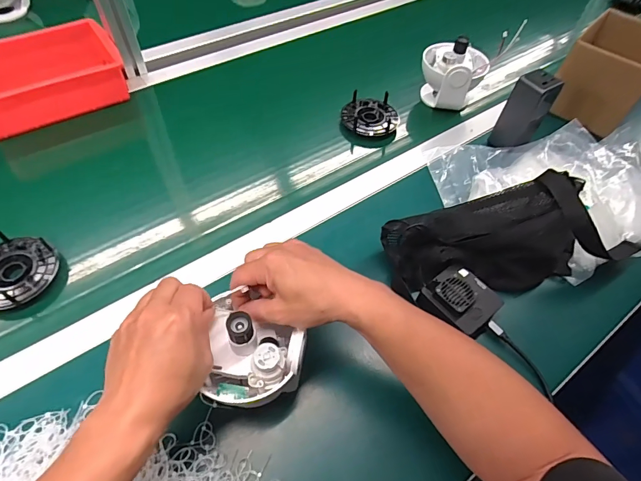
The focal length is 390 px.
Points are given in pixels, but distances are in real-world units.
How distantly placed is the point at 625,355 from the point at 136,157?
109.5 centimetres

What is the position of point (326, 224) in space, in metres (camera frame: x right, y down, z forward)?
(0.008, -0.024, 0.568)

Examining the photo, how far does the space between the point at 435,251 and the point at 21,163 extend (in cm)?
70.9

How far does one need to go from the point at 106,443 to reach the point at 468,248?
41.2 centimetres

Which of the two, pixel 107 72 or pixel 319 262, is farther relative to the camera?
pixel 107 72

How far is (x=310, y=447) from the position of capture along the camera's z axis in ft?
1.322

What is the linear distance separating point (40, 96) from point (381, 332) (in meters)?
0.633

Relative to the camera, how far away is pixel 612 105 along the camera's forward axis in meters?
0.606

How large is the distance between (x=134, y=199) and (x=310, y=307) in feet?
2.303

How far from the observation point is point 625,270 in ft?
1.648

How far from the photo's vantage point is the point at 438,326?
1.167 feet

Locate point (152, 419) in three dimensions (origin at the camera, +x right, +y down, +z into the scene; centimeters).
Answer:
(-12.7, 13.5, 29.8)

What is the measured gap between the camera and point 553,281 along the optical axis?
1.715ft

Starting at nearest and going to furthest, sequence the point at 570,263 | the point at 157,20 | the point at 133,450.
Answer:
the point at 133,450 → the point at 570,263 → the point at 157,20

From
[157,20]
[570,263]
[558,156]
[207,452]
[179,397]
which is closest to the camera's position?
[179,397]

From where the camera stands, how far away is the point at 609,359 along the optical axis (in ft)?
2.769

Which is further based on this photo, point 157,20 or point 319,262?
point 157,20

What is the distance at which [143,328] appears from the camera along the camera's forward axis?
0.317m

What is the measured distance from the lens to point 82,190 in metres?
0.818

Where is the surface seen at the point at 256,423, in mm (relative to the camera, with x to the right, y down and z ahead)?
(-67, 192, 415)

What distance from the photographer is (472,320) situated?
1.483 feet

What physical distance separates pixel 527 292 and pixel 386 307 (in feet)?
0.902

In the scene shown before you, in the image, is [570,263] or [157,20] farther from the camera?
[157,20]
